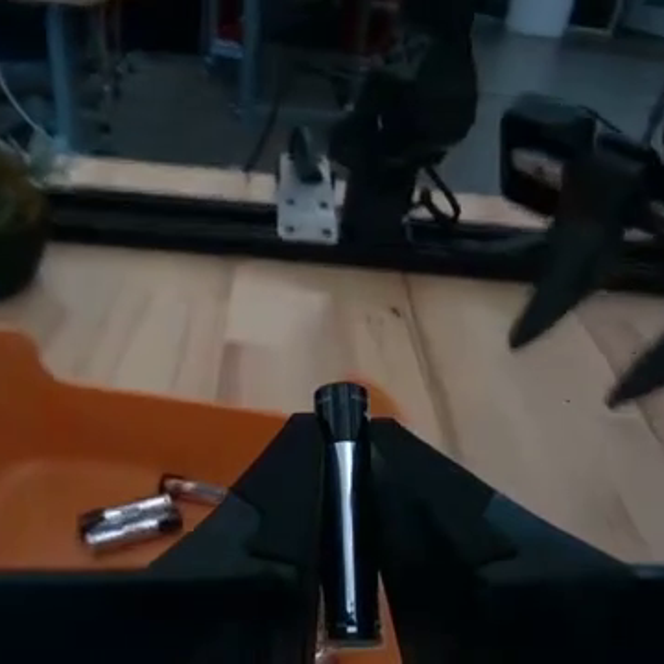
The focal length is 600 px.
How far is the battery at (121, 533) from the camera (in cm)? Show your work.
Physical size ≈ 4.3 cm
Edge pixels: (86, 542), (181, 519)
Size in pixels = √((181 − 86)² + (542 − 519)²) = 98 px
Depth = focal length × physical size / size in pixels = 600 × 4.3 / 98 = 26.3 cm
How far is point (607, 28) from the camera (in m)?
3.88
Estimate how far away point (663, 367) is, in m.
0.19
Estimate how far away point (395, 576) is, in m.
0.08
